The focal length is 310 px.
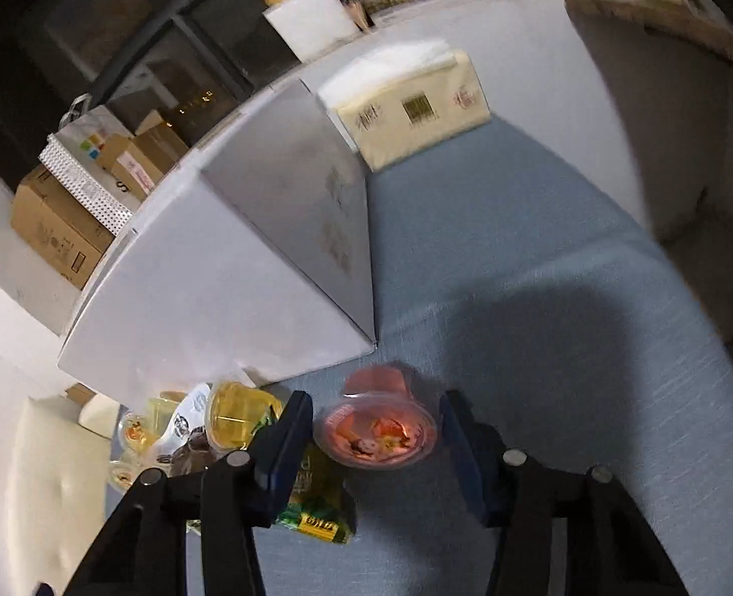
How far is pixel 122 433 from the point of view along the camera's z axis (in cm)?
19.1

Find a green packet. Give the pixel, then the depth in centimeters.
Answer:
(317, 510), 10.4 centimeters

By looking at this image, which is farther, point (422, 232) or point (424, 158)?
point (424, 158)

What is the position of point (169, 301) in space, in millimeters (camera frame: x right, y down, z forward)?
(-82, 0, 111)

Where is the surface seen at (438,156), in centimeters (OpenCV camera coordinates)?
(6.2, -12.5, 24.7)

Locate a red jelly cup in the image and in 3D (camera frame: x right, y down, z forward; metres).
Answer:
(378,435), at (0.004, 0.050, 0.106)

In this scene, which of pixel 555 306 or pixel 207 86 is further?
pixel 207 86

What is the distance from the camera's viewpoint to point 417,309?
162 mm

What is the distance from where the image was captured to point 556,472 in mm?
65

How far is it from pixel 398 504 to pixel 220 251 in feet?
0.388

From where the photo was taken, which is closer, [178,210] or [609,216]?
[178,210]

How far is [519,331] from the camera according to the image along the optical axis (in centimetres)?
12.5

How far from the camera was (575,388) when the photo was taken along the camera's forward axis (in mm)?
98

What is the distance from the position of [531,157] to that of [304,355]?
0.208m

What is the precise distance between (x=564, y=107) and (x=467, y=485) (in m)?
0.547

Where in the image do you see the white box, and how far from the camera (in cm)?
(217, 293), 11.1 cm

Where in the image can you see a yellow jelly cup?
(239, 414)

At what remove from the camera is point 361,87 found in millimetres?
219

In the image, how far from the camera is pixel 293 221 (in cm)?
12.5

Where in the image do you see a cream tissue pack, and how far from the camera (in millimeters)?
[413,107], 232 millimeters

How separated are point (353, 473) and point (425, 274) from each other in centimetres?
11.2

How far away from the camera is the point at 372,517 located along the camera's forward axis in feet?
0.352
